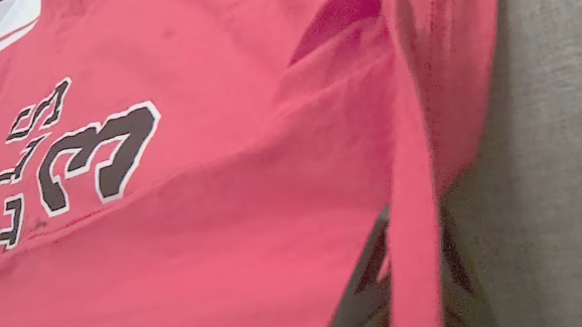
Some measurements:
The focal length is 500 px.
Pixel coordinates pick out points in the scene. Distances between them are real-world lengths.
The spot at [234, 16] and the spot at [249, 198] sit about 0.081 m from each other.
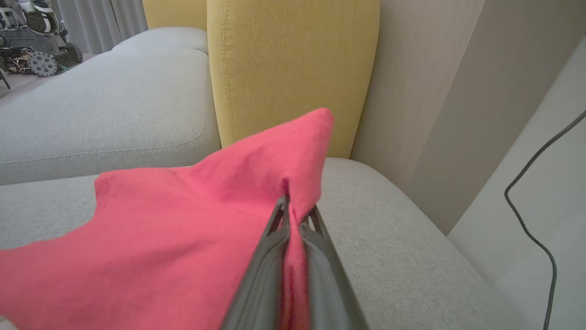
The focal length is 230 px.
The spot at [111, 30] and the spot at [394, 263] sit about 3.763 m from each other.
